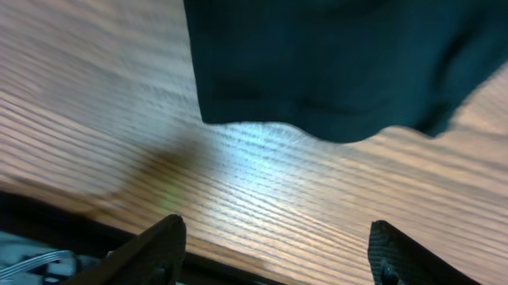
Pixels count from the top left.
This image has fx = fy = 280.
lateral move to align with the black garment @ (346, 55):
35mm to the right
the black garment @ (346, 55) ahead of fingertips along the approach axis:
76mm
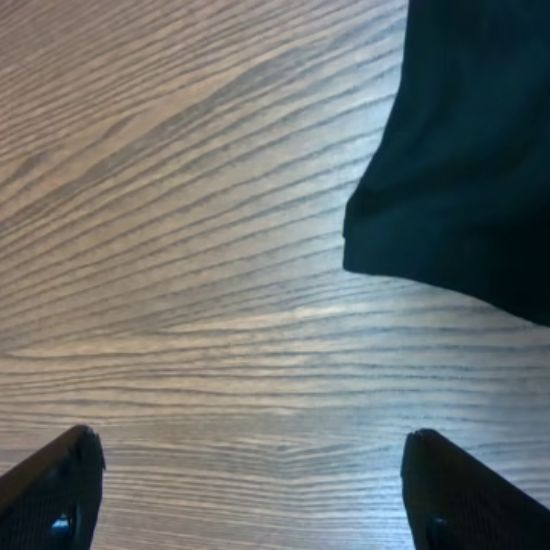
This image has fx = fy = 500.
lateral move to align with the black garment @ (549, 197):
114mm to the right
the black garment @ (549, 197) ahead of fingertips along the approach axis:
113mm
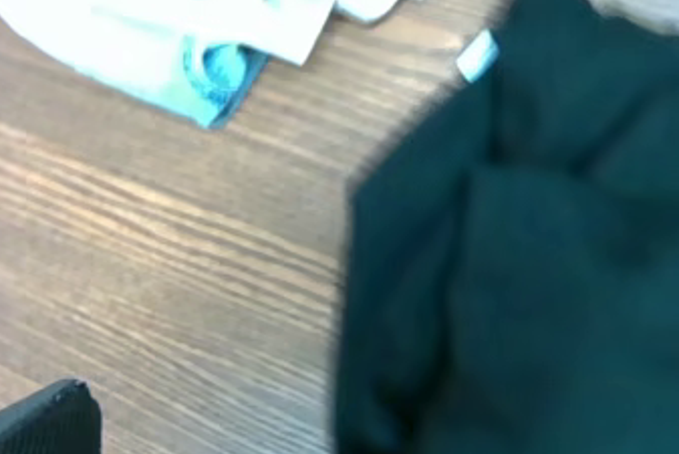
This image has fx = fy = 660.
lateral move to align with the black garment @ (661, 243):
110mm to the right
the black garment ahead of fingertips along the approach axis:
180mm
